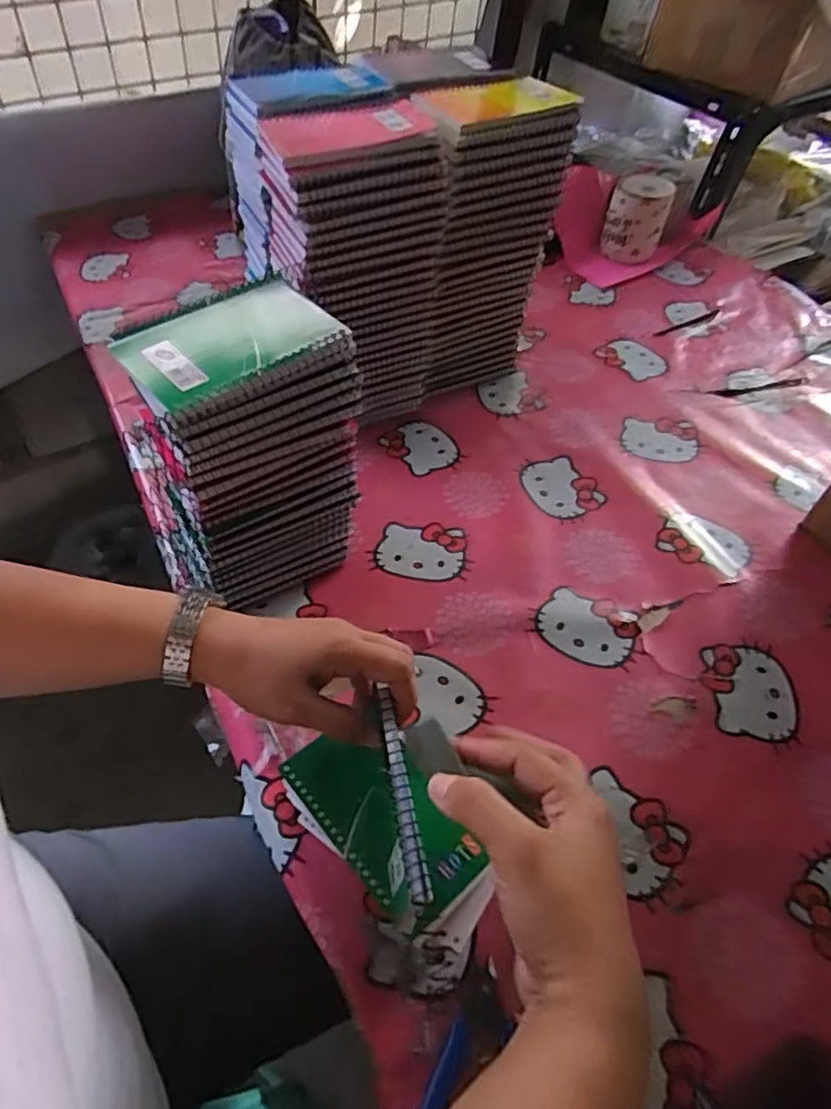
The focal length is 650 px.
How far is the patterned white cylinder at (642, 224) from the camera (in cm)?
93.8
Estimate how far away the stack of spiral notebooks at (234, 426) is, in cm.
49.7
